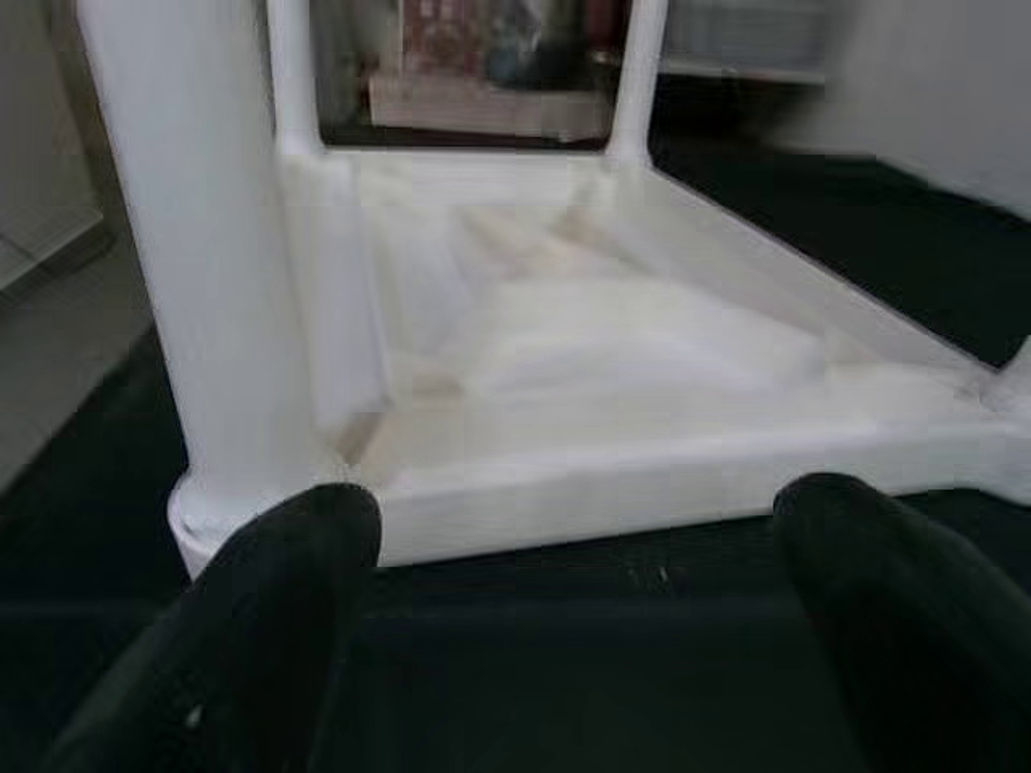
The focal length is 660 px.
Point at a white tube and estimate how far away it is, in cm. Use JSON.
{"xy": [178, 65], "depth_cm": 13.7}
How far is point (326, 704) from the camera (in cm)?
8.1
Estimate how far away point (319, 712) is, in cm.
7.9
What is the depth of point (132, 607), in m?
0.225
